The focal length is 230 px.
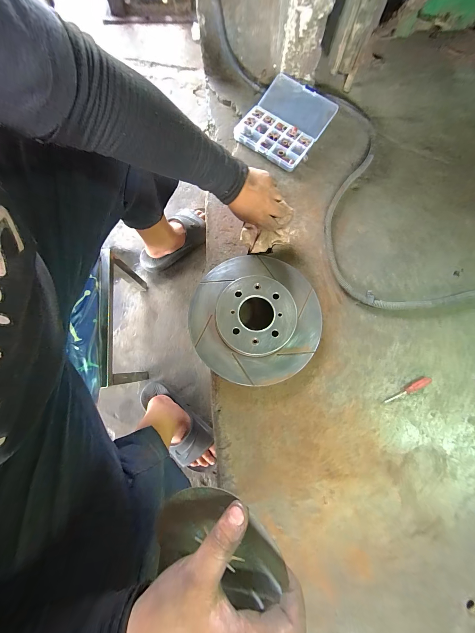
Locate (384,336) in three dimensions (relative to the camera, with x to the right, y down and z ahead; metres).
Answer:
(0.296, 0.040, 0.467)

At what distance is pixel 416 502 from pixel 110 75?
28.07 inches

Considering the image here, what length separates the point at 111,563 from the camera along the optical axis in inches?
9.11

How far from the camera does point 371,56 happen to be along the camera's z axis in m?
0.600

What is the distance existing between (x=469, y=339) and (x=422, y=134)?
50.0cm

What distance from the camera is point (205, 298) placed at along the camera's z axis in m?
0.460

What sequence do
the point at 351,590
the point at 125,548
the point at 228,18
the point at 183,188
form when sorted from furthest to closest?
the point at 183,188 → the point at 228,18 → the point at 351,590 → the point at 125,548

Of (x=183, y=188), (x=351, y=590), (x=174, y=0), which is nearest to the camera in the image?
(x=351, y=590)

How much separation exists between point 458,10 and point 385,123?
28.0cm

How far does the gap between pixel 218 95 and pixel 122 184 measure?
17.50 inches

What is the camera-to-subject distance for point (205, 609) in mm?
152

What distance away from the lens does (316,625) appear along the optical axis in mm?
365

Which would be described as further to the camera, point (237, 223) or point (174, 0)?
point (174, 0)

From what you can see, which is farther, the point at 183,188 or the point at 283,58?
the point at 183,188

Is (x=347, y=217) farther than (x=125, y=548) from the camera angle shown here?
Yes

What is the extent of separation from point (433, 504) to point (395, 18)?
3.211 feet

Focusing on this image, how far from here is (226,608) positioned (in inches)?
6.24

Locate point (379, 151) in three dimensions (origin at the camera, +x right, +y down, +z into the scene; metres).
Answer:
(0.343, -0.398, 0.561)

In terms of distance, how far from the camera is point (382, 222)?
0.524 meters

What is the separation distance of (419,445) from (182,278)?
687mm

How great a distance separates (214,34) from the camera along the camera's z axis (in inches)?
21.39

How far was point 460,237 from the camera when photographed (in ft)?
1.729

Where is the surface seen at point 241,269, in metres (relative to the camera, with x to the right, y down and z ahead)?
(0.009, -0.095, 0.474)
